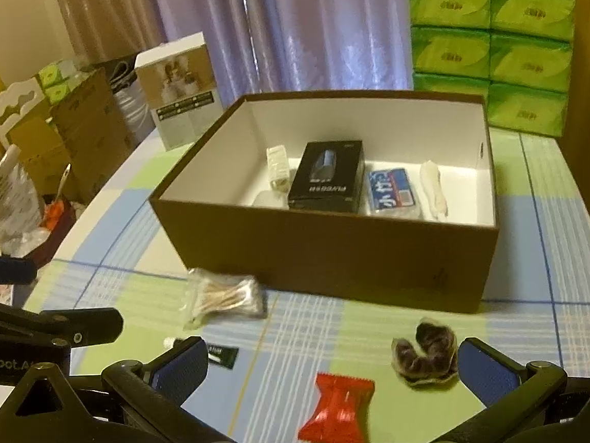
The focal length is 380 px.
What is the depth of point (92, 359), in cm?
36.9
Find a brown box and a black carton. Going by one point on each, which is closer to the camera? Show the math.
Brown box: at (334, 253), depth ≈ 34.3 cm
Black carton: at (329, 176), depth ≈ 46.4 cm
Depths: 34.3 < 46.4
Closer to the camera: brown box
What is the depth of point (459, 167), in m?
0.511
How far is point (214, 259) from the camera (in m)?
0.404
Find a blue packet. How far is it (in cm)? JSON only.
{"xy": [392, 190], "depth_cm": 45.1}
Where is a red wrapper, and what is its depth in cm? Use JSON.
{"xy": [339, 409], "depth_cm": 28.3}
